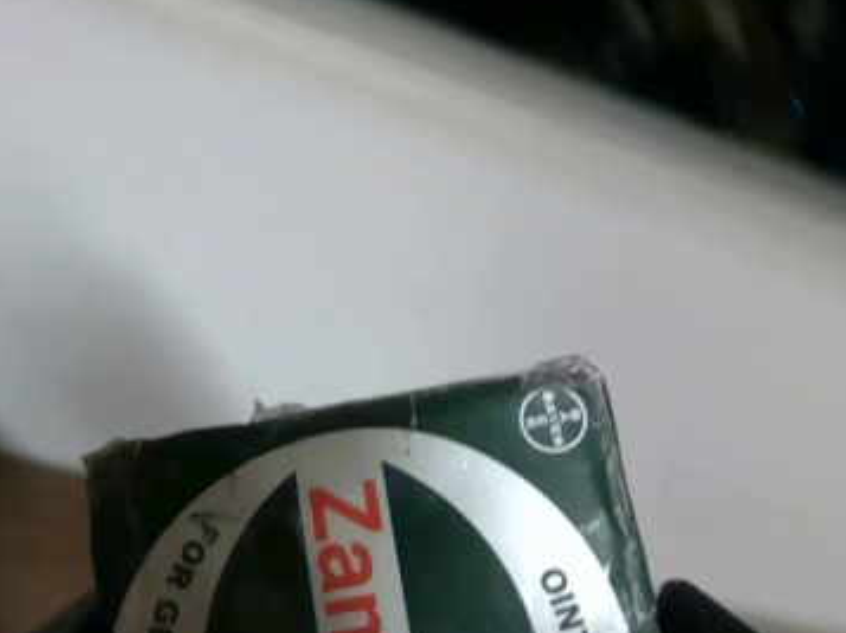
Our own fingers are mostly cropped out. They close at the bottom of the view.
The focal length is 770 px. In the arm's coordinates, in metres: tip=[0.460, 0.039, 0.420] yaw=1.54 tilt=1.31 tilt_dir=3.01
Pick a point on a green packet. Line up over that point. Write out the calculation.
Green packet: at (368, 558)
Spot straight below the gripper: (370, 628)
Error right in the picture ~ -0.008 m
Error up in the picture ~ -0.003 m
Picture right, in the arm's axes = (cos(yaw), sin(yaw)) = (cos(1.54), sin(1.54)) = (0.031, 1.000)
Picture up, in the arm's axes = (-sin(yaw), cos(yaw)) = (-1.000, 0.031)
Move = error right * picture right + error up * picture up = -0.008 * (0.031, 1.000) + (-0.003) * (-1.000, 0.031) = (0.003, -0.008) m
Goal = tip + move = (0.460, 0.039) + (0.003, -0.008) = (0.463, 0.031) m
Length of the move = sqrt(0.003**2 + (-0.008)**2) = 0.009 m
Already lined up (within 0.02 m)? 0.009 < 0.02, so yes
